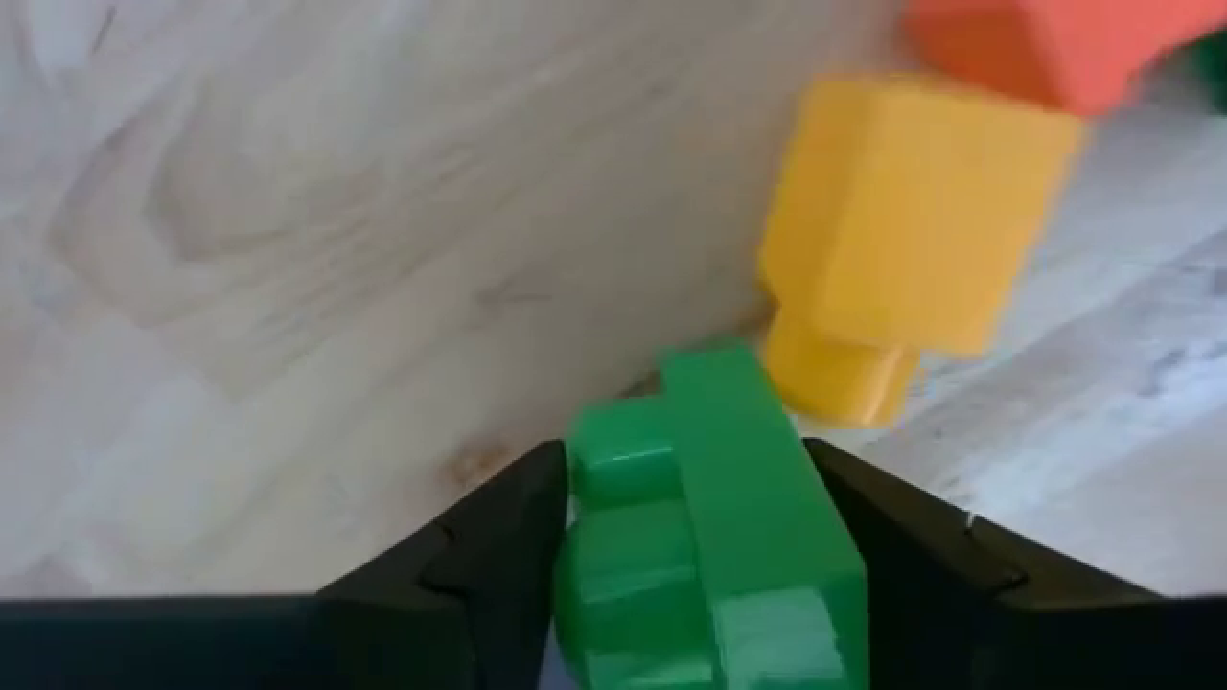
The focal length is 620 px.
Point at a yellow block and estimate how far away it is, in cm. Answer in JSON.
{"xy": [902, 242], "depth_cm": 10.7}
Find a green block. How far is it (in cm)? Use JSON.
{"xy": [710, 528], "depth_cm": 7.8}
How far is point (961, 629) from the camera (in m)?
0.06
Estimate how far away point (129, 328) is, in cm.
13.6
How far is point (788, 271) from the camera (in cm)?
12.2
